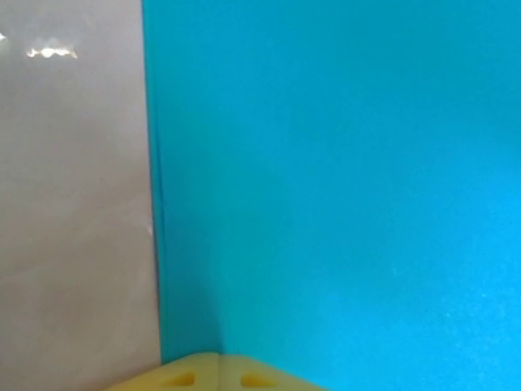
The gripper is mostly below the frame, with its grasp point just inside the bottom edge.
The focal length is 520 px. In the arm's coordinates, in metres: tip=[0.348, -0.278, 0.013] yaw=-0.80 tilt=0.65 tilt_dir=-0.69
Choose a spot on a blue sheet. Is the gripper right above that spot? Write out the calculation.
Blue sheet: pixel (396, 54)
Where the gripper would land: (215, 376)
Gap right in the image ≈ 0.040 m
Gap up in the image ≈ 0.054 m
Image right, in the arm's axes = (cos(yaw), sin(yaw)) = (cos(-0.80), sin(-0.80)) = (0.697, -0.717)
Image up, in the arm's axes = (-sin(yaw), cos(yaw)) = (0.717, 0.697)
Move = gap right × image right + gap up × image up = 0.040 × (0.697, -0.717) + 0.054 × (0.717, 0.697) = (0.067, 0.009) m
Goal = tip + move = (0.348, -0.278) + (0.067, 0.009) = (0.415, -0.269) m
Length of the move = √(0.067² + 0.009²) = 0.068 m
Lined up (within 0.02 m)? 0.068 ≥ 0.02, so no
